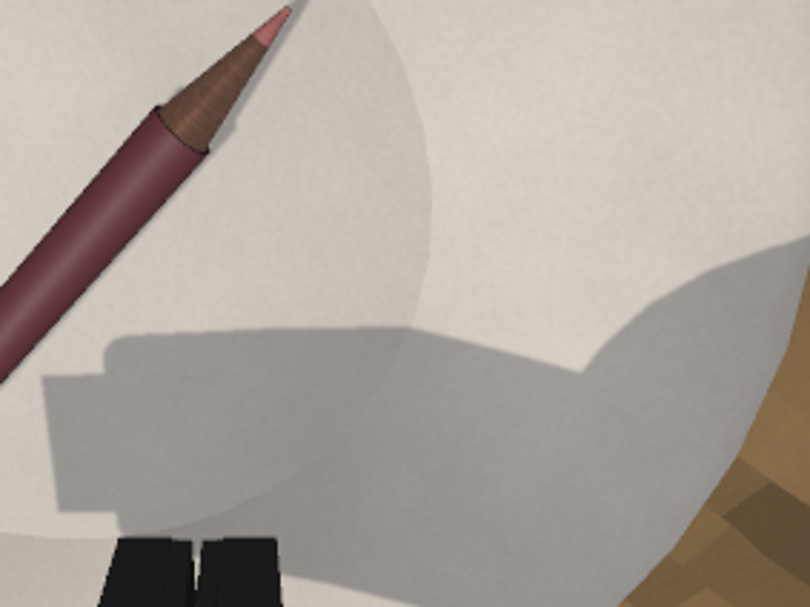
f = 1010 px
Input: Compute the distance from the fingertips to the pen. I need it in cm.
Output: 3.5 centimetres.
Input: So how far away from us is the plate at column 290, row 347 in this picture? I need it in cm.
Output: 12.3 centimetres.
Input: how much left or right till im lined up with the plate
I need it in cm.
Output: 1.0 centimetres right.
